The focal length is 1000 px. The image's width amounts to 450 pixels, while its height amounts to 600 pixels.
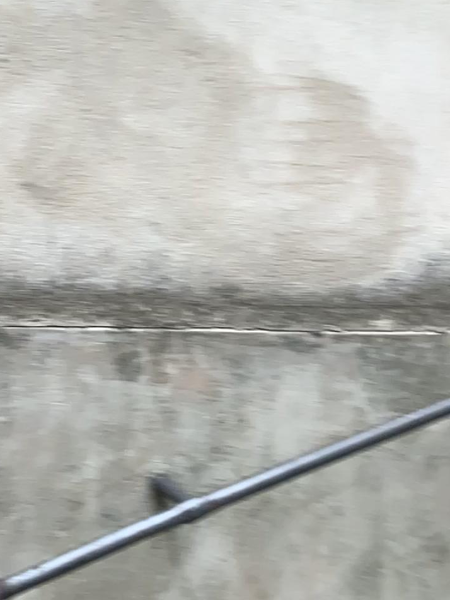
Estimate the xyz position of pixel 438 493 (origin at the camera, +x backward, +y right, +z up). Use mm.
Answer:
(-1815, 379, -344)

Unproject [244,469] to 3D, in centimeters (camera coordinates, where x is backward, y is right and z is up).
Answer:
(-166, 3, -28)

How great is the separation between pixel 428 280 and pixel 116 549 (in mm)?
733

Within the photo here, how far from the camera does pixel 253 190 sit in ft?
5.60

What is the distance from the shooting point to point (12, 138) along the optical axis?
5.04 feet

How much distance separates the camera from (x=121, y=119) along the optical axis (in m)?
1.61

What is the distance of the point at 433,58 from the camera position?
73.0 inches

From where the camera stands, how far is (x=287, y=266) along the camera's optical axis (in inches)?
67.8

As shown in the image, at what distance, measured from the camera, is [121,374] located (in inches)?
62.0

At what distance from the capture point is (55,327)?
153 centimetres

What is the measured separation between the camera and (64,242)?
1.57m

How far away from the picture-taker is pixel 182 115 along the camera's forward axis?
1654 mm

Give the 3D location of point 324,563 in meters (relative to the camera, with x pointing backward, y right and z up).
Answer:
(-1.73, 0.17, -0.45)
